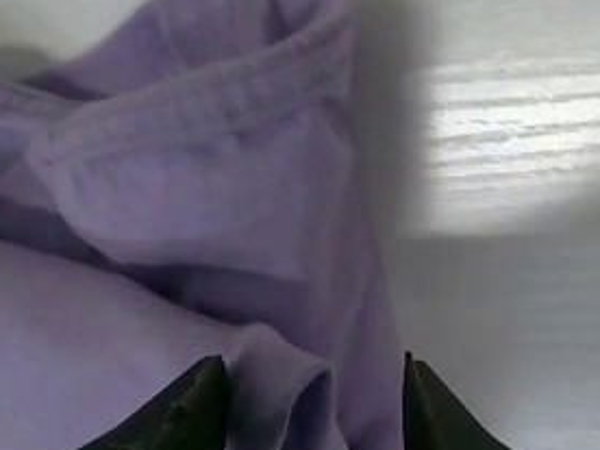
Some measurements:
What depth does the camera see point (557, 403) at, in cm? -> Roughly 17.8 cm.
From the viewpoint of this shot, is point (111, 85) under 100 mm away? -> Nope.
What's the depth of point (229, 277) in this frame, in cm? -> Roughly 18.4 cm.
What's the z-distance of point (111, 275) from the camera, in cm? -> Roughly 20.1 cm.
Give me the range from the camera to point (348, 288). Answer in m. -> Roughly 0.185 m.
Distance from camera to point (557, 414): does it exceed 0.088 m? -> Yep.
